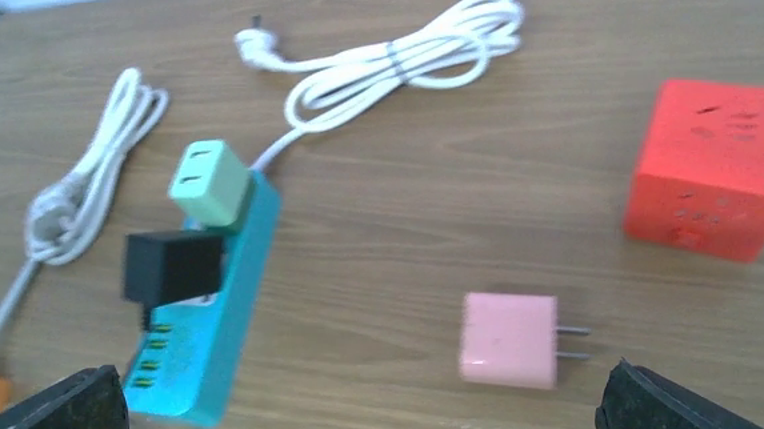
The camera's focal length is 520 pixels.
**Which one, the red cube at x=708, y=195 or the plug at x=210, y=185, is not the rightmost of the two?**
the plug

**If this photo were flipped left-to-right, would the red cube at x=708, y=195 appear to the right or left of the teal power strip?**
left

